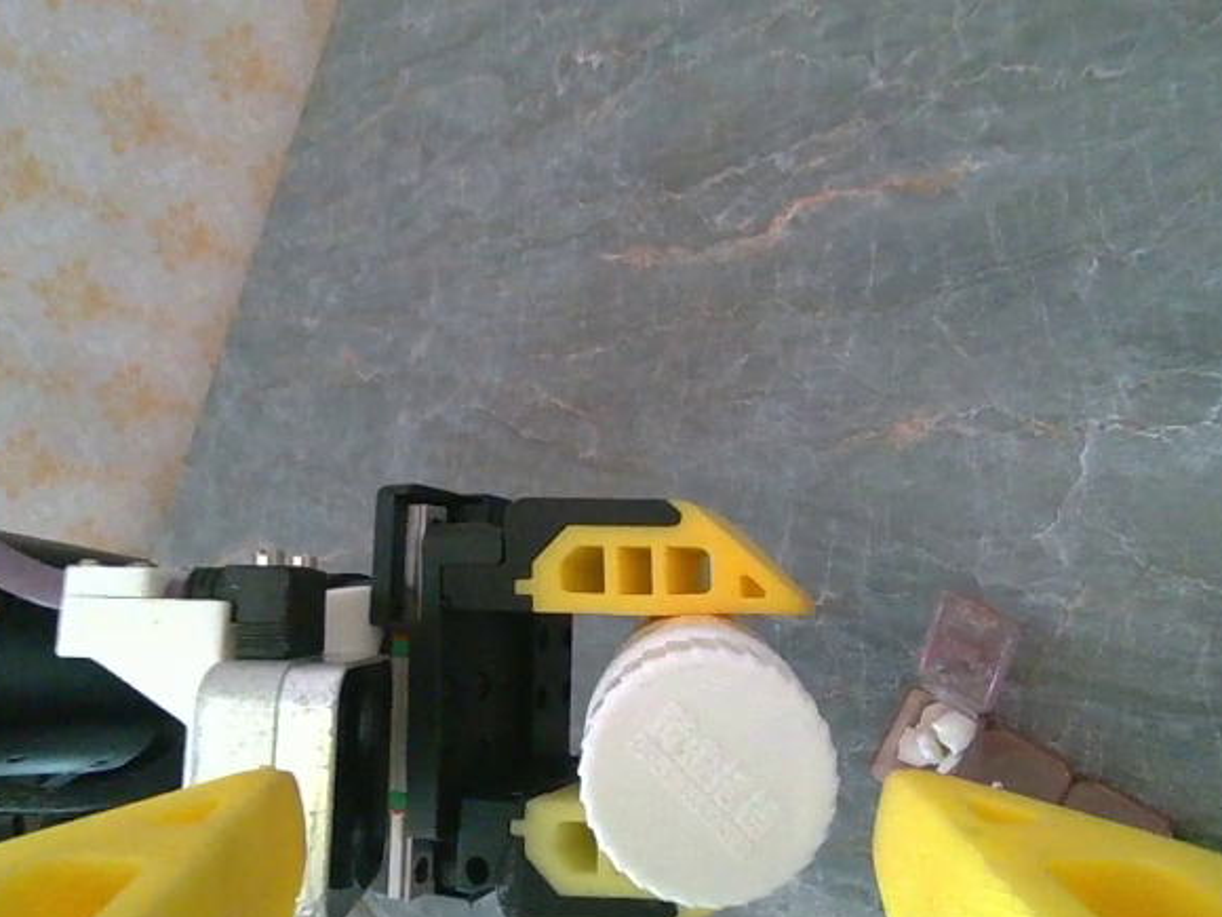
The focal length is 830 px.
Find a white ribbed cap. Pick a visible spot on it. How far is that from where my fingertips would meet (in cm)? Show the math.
Where the fingertips would meet: pixel (591, 809), depth ≈ 9.3 cm
White ribbed cap: pixel (708, 759), depth ≈ 13.0 cm
Ahead = object depth - fingertip depth = 13.0 - 9.3 = 3.7 cm
Right of the fingertips ≈ 1.9 cm
Down from the fingertips ≈ 0.6 cm
Distance = √(ahead² + right² + down²) = √(3.7² + 1.9² + 0.6²) = 4.2 cm
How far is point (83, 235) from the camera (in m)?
0.618
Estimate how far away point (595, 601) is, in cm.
18.3
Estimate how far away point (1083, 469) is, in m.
0.281
